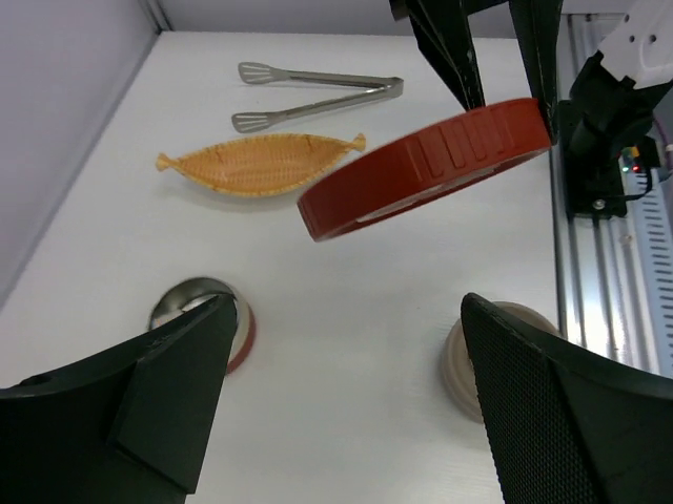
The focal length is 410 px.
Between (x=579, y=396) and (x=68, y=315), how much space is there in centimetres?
60.4

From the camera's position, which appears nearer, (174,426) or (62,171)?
(174,426)

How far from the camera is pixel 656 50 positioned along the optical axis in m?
0.386

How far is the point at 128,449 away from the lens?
3.17 inches

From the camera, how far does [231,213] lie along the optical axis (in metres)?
0.574

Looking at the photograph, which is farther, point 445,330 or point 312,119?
point 312,119

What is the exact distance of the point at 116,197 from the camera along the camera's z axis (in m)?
0.609

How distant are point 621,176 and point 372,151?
52.4 centimetres

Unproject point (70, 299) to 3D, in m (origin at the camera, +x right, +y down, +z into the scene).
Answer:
(-0.357, 0.062, 0.536)

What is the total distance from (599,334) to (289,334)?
1.143 ft

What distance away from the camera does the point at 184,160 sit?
0.572 meters

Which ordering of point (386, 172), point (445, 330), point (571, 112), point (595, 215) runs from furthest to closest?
point (571, 112) → point (595, 215) → point (445, 330) → point (386, 172)

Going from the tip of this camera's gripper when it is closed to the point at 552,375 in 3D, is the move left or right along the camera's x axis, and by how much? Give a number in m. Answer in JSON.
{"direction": "right", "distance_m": 0.042}

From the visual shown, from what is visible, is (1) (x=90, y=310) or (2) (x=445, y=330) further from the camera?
(1) (x=90, y=310)

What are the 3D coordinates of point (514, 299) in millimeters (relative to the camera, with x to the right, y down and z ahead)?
(202, 55, 478)

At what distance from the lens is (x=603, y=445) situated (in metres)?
0.066

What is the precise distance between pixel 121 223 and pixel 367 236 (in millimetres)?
354

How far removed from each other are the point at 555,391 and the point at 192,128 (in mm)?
684

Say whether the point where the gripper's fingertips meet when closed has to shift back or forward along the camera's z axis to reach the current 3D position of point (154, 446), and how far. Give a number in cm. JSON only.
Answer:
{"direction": "back", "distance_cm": 5.9}

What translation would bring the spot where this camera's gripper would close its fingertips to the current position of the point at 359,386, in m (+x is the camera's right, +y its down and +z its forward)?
(0.018, 0.128, 0.301)

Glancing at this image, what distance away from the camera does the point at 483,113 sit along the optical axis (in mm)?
141

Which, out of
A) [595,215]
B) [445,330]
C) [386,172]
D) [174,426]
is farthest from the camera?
[595,215]

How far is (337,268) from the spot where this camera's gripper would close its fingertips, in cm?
37.1

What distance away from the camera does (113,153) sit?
0.652 meters

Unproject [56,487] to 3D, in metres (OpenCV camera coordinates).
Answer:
(-0.046, 0.038, 0.065)

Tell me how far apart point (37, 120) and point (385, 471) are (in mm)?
648

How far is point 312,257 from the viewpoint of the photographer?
53.0 cm
